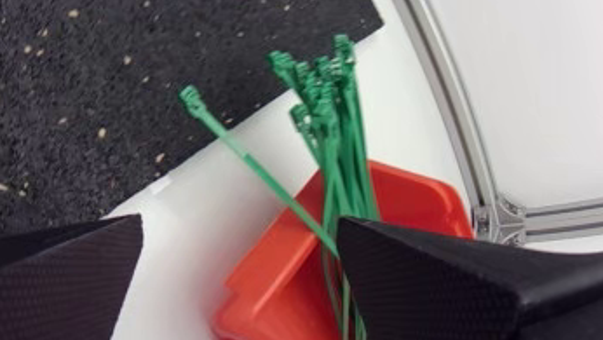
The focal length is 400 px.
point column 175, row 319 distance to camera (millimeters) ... 228
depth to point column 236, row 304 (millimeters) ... 191
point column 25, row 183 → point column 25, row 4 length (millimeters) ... 99
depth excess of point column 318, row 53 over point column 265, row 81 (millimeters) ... 46
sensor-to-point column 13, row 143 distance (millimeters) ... 159
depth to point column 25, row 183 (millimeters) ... 163
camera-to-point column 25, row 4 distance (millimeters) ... 163
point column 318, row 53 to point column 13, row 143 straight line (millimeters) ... 250
